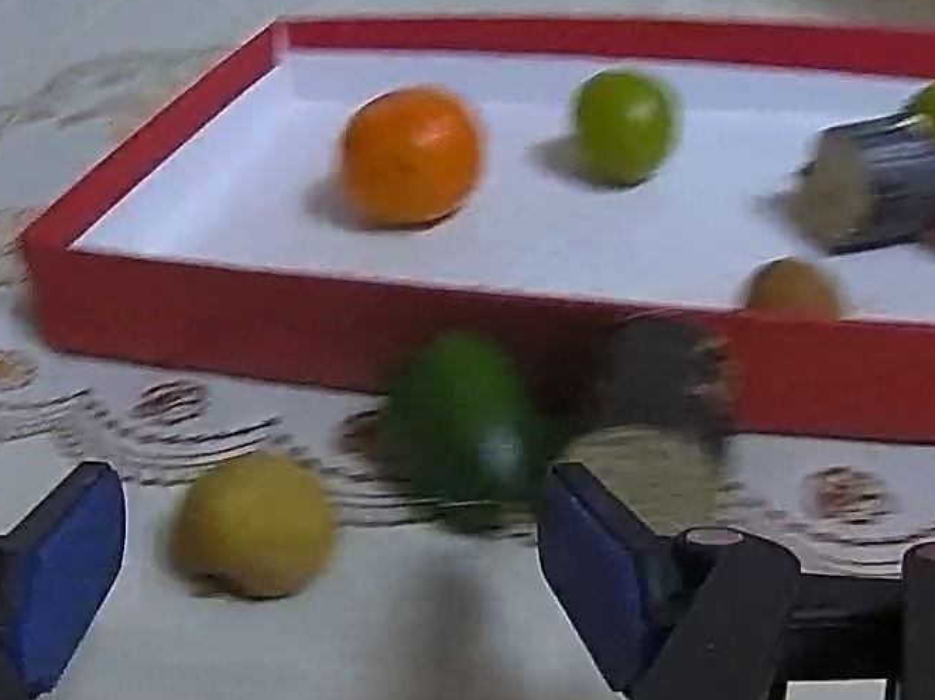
(1) When the yellow-brown round fruit seen at (253, 524) is moved to the green fruit seen at (622, 110), is the motion up or down in the image?
Solution: up
(2) In this image, would the green fruit seen at (622, 110) be right or left of the red tray seen at (284, 288)?
Solution: right
(3) In this photo, which way must the green fruit seen at (622, 110) travel vertically to reach the red tray seen at (284, 288): up or down?
Solution: down
(4) When the green fruit seen at (622, 110) is the comparison point, does the yellow-brown round fruit seen at (253, 524) sit closer to the camera or farther from it?
Solution: closer
(5) which way must the yellow-brown round fruit seen at (253, 524) travel sideways to end up centred in the photo?
Solution: right
(6) Based on the image, is the yellow-brown round fruit seen at (253, 524) less than 7 centimeters across? (yes/no)
Solution: yes
